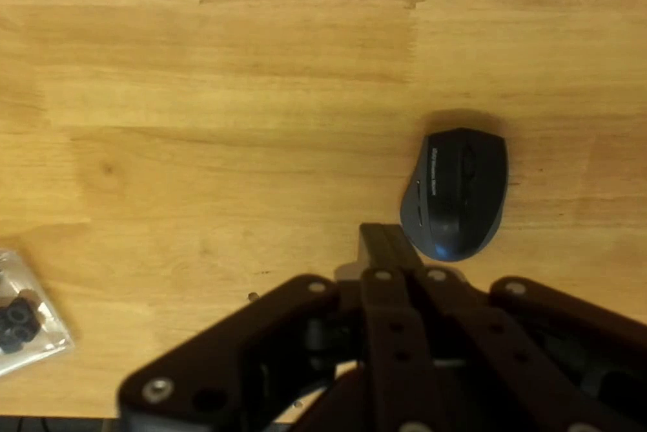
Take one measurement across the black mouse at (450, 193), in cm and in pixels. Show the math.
Actual size ≈ 6.1 cm
Edges: (407, 186), (503, 203)
Size in the image = sqrt((503 - 407)^2 + (203 - 186)^2) = 97 px
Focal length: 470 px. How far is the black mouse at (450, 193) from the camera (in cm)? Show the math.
Depth = focal length * actual size / size in the image = 470 * 6.1 / 97 = 29.6 cm
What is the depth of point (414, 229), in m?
0.329
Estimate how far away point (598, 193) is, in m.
0.336
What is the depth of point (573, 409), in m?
0.073
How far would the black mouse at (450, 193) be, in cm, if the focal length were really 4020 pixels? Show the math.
Depth = focal length * actual size / size in the image = 4020 * 6.1 / 97 = 252.8 cm
